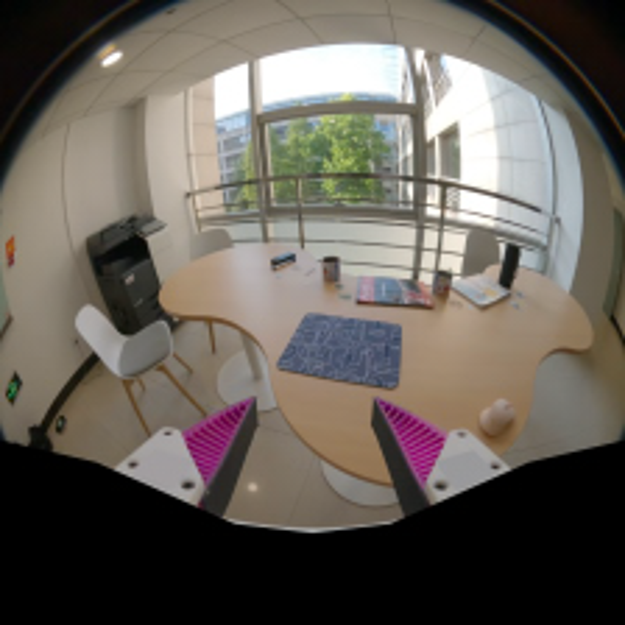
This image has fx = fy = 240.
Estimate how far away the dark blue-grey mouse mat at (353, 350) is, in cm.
64.7
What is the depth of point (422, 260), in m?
2.118
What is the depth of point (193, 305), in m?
0.893
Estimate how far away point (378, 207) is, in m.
2.034
